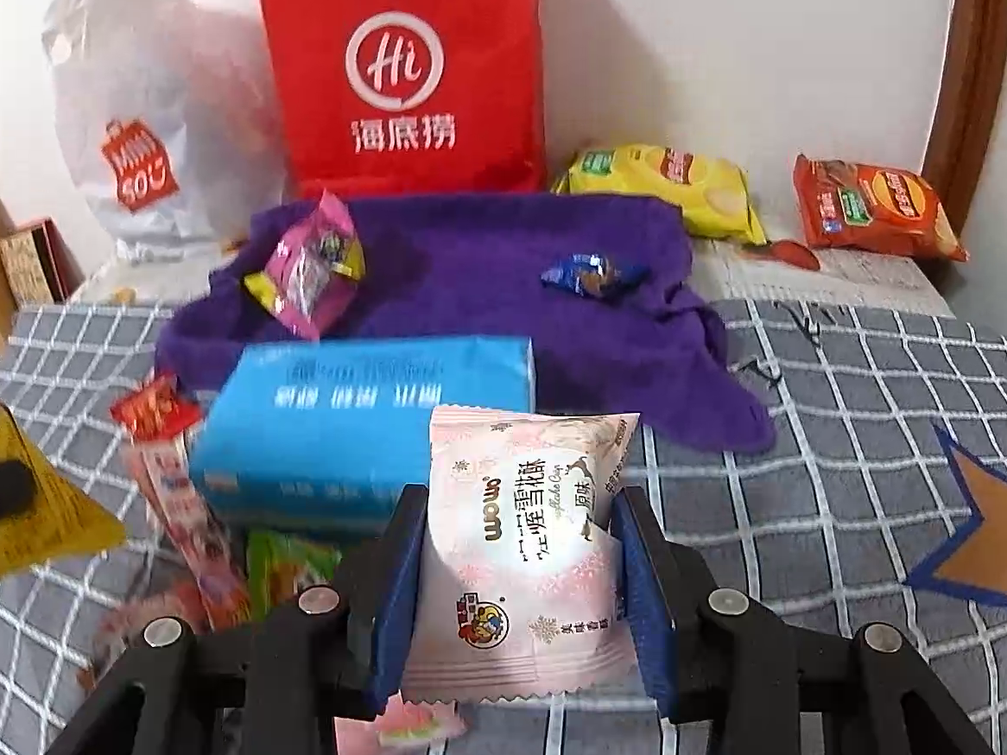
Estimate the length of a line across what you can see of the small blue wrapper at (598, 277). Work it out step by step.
Real span ~ 5.9 cm
Edges: (554, 266), (635, 286)
Span in the image = sqrt((635 - 554)**2 + (286 - 266)**2) = 83 px
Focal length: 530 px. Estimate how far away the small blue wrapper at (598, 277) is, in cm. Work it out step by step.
Distance from the camera = focal length * real span / span in the image = 530 * 5.9 / 83 = 37.7 cm
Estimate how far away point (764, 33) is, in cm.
41.2
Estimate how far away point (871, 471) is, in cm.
24.4
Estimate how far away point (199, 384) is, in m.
0.31
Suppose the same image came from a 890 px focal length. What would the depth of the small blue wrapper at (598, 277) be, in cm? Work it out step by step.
Distance from the camera = focal length * real span / span in the image = 890 * 5.9 / 83 = 63.3 cm
